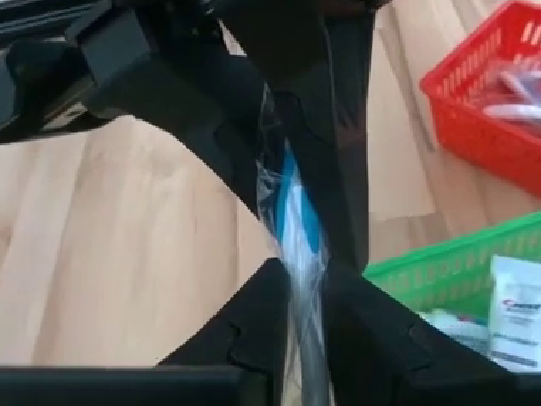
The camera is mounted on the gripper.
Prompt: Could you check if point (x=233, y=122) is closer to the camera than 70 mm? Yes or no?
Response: No.

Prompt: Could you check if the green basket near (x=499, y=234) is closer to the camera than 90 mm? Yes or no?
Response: No.

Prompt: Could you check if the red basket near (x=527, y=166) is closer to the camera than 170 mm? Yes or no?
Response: No.

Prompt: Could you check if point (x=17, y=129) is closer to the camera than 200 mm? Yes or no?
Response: Yes.

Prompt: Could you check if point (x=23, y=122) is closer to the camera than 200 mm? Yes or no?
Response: Yes.

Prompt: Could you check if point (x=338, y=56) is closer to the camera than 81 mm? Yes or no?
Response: No.

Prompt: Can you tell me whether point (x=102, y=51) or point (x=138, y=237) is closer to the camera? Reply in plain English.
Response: It looks like point (x=102, y=51) is nearer.

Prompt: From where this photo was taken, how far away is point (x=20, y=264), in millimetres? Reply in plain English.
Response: About 346 mm from the camera.

